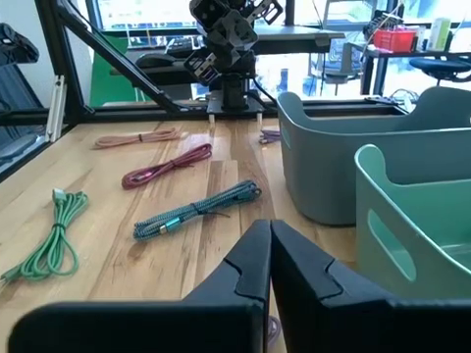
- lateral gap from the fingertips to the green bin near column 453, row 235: 20 cm to the right.
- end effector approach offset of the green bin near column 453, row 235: 18 cm.
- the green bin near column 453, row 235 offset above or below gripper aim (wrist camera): 11 cm down.
